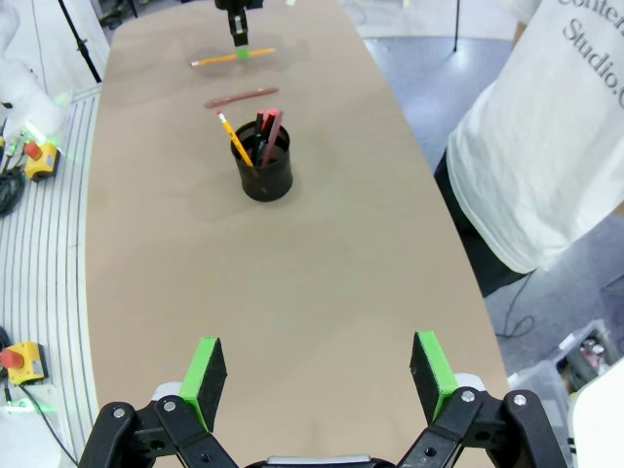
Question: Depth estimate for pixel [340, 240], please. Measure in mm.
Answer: Roughly 525 mm

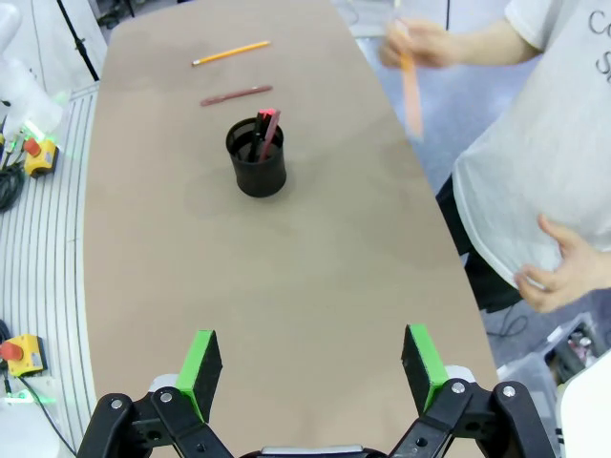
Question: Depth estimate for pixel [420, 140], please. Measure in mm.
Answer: Roughly 1763 mm

